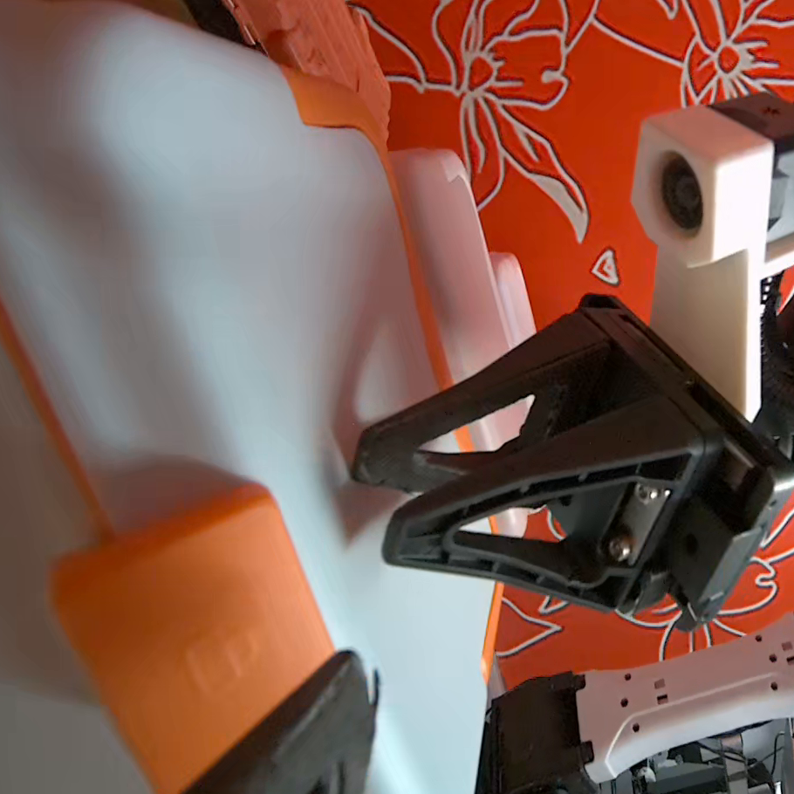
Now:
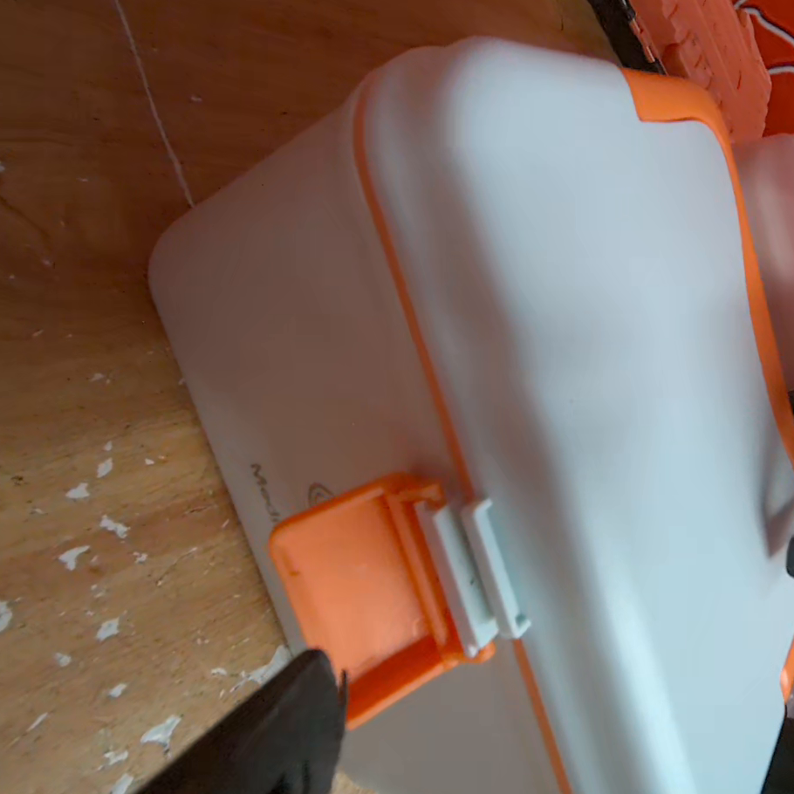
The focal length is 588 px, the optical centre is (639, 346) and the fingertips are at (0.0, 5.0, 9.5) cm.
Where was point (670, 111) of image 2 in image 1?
[330, 117]
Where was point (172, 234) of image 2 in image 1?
out of view
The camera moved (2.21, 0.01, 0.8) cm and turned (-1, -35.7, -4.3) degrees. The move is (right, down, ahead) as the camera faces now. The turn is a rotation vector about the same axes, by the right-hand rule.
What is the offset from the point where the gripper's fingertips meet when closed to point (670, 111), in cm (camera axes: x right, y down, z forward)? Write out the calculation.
Match in image 1: (330, 117)
Lens distortion: small
Without the rotation = (330, 117) rotated by (1, 35.7, 4.3) degrees = (737, 121)
Disparity in x = 737 - 670 = 67 px
Pixels from centre = 737 - 639 = 98 px
Depth = (focal length · move right - pixels from centre · move ahead) / disparity = (588 · 2.21 - 98 · 0.8) / 67 = (1299.48 - 78.4) / 67 = 1221.08 / 67 = 18.2 cm
Right of the camera ≈ 0.9 cm
Down from the camera ≈ -6.8 cm
From the fingertips = (right, down, depth) - fingertips = (0.9, -6.8, 18.2) - (0.0, 5.0, 9.5) = (0.9, -11.8, 8.7) cm
Would the fingertips close on that exact spot? no
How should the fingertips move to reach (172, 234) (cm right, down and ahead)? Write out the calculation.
Match in image 1: out of view, so can't triangulate
Depth by eye ≈ 17.8 cm
Right of the camera ≈ -14.2 cm
Down from the camera ≈ -3.2 cm
From the fingertips = (right, down, depth) - fingertips = (-14.2, -3.2, 17.8) - (0.0, 5.0, 9.5) = (-14.2, -8.2, 8.3) cm
Would the fingertips close on that exact spot? no
